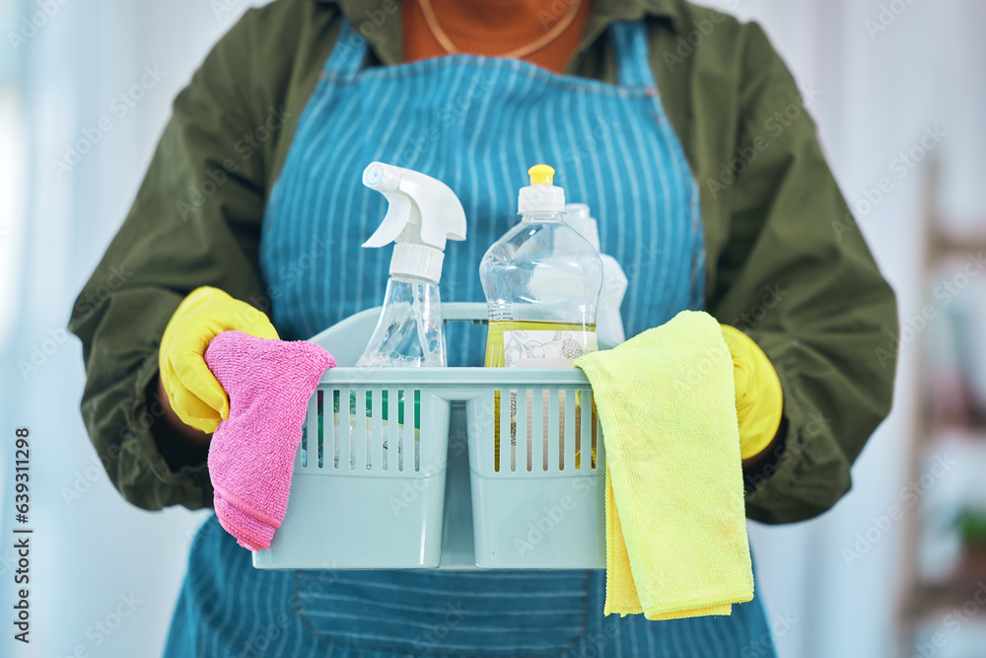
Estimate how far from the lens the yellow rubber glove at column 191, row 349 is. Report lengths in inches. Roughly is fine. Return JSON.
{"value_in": 35}
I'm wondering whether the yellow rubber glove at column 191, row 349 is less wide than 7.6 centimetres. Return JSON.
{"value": false}
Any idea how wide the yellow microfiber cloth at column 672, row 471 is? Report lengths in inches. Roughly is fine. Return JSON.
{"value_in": 4}
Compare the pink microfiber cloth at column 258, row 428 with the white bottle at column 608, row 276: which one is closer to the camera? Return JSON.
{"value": "pink microfiber cloth"}
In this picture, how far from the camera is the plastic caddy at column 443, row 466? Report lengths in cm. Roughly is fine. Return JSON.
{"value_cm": 80}
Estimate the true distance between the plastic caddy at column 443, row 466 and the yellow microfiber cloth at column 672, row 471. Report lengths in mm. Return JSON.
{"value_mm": 159}
